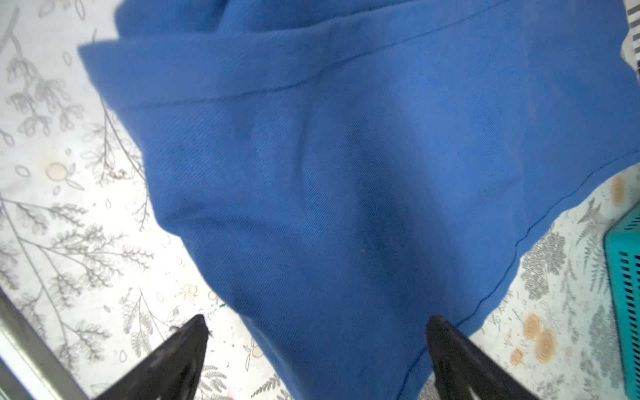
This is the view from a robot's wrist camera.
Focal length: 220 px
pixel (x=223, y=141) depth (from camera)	3.9 inches
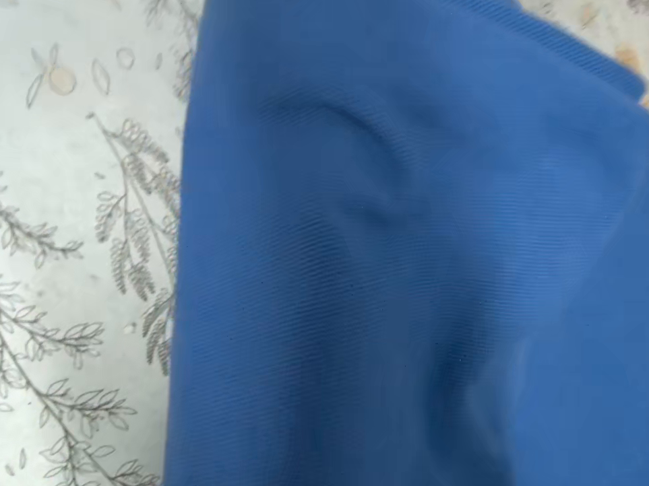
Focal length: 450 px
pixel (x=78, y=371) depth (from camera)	5.9 inches
